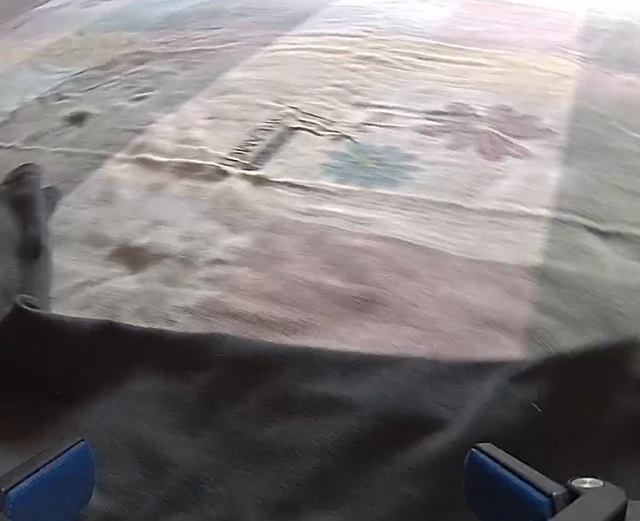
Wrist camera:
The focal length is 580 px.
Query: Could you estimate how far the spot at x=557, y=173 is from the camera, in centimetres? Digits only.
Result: 39.7
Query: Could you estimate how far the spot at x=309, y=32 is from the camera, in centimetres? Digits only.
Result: 68.4
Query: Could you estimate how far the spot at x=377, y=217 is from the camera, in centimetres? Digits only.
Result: 37.3
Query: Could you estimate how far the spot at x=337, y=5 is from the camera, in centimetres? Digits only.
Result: 78.1
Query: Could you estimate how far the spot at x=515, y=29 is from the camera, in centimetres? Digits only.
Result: 66.0
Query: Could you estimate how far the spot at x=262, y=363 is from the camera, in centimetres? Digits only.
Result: 25.2
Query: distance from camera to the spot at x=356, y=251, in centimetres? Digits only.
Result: 34.5
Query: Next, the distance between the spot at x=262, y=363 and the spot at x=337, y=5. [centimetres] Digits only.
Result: 67.4
